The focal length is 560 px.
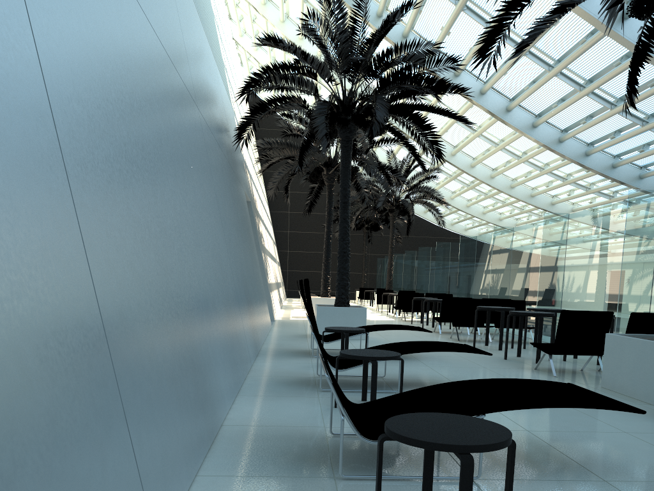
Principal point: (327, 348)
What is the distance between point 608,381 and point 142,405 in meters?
5.73

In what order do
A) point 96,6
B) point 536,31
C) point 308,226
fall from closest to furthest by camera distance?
point 96,6
point 536,31
point 308,226

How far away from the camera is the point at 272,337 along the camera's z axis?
11007mm

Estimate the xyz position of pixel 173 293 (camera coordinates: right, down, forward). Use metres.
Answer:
(-0.98, -0.36, 3.54)

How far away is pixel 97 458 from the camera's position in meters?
1.89

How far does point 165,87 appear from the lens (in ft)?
15.6

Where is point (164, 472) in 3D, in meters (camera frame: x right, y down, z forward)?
(-0.76, 0.58, 2.62)

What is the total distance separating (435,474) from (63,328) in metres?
2.33

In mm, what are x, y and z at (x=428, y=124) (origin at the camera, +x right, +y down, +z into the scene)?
(1988, -4383, 10865)

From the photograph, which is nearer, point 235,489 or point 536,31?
point 235,489

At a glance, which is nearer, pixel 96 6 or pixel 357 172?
pixel 96 6

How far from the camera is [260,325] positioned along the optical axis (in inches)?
394

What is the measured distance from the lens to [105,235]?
7.98 feet

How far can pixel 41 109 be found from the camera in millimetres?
1992

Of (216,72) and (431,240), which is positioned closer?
(216,72)

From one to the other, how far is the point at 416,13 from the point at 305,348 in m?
11.1

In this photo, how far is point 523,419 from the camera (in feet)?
16.0

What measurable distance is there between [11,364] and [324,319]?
31.7 feet

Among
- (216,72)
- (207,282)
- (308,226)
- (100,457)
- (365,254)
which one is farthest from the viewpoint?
(308,226)

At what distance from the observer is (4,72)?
1758mm

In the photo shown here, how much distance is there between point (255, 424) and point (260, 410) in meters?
0.46

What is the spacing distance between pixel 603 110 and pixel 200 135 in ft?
43.1

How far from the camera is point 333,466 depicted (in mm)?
3465
